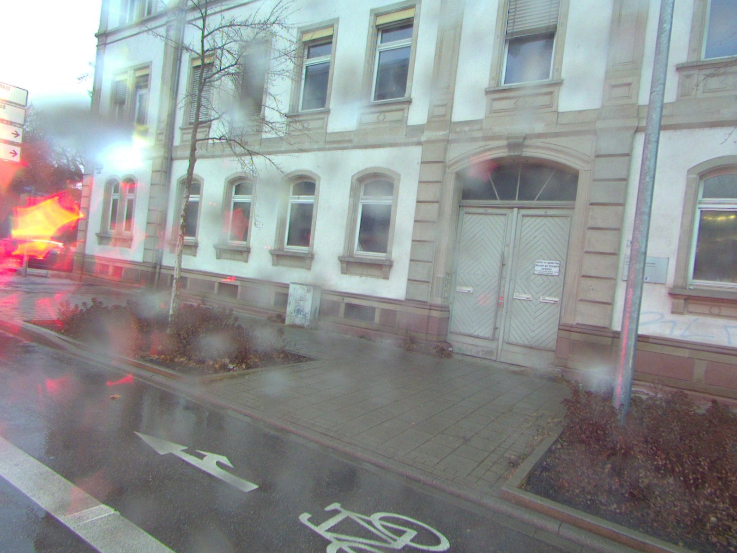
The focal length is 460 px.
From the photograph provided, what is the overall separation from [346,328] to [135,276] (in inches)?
359

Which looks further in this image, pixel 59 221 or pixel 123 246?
pixel 123 246

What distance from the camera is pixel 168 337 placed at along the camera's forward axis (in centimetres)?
678

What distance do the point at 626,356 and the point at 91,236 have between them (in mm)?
18472

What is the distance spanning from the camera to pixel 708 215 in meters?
7.40

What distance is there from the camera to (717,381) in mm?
6960

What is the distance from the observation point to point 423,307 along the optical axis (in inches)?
391

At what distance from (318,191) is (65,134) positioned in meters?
9.27

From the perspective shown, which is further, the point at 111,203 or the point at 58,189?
the point at 111,203

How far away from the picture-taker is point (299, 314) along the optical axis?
37.5ft

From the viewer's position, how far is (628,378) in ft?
25.3

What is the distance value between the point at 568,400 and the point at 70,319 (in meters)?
8.81

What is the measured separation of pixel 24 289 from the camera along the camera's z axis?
14.7 metres

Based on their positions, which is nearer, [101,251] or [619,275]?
[619,275]

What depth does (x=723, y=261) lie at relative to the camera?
7.23 m

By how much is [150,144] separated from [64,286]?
5.47m

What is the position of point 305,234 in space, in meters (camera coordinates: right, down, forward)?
(-1.66, -1.05, 12.07)

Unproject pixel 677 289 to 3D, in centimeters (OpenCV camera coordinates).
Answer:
(509, 20, 729)

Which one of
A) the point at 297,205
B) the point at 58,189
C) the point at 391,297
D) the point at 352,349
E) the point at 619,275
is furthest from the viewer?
the point at 58,189

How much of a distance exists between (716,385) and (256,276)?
10721 millimetres

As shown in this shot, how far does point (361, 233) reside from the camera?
11.3m

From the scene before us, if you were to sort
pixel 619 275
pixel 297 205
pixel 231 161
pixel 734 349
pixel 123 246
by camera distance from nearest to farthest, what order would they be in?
pixel 734 349 → pixel 619 275 → pixel 297 205 → pixel 231 161 → pixel 123 246

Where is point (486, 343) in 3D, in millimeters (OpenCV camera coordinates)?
(2525, 1384, 9629)
